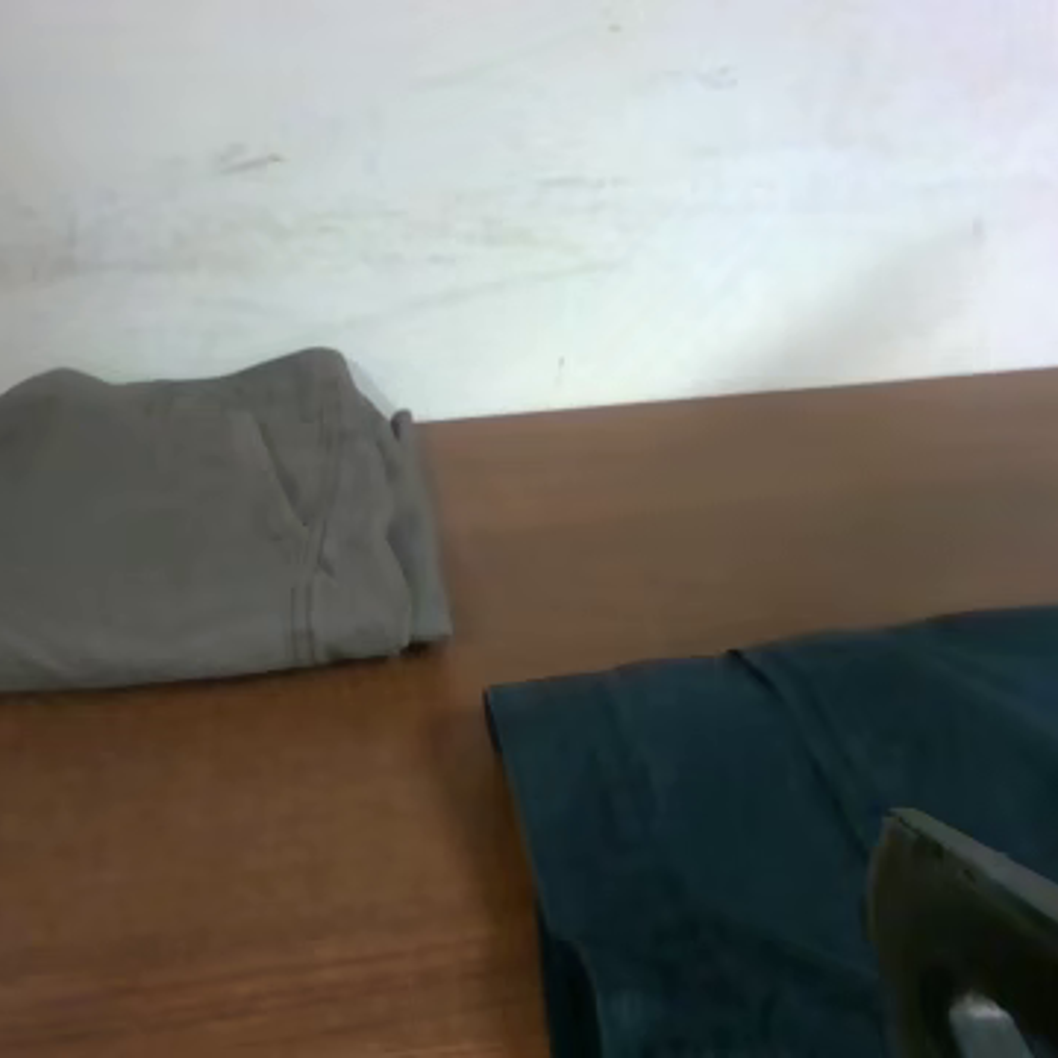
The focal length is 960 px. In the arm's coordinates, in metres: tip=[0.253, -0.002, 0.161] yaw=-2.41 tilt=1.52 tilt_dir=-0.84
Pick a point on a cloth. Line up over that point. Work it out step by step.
Cloth: pixel (157, 530)
Where the gripper would land: below the picture
Error right in the picture ≈ -0.131 m
Error up in the picture ≈ 0.336 m
Picture right, in the arm's axes = (cos(yaw), sin(yaw)) = (cos(-2.41), sin(-2.41)) = (-0.744, -0.668)
Picture up, in the arm's axes = (-sin(yaw), cos(yaw)) = (0.668, -0.744)
Move = error right × picture right + error up × picture up = -0.131 × (-0.744, -0.668) + 0.336 × (0.668, -0.744) = (0.322, -0.162) m
Target = tip + move = (0.253, -0.002) + (0.322, -0.162) = (0.575, -0.164) m
Distance to move = √(0.322² + (-0.162)²) = 0.360 m
Lined up to begin with (within 0.02 m)? 0.360 ≥ 0.02, so no
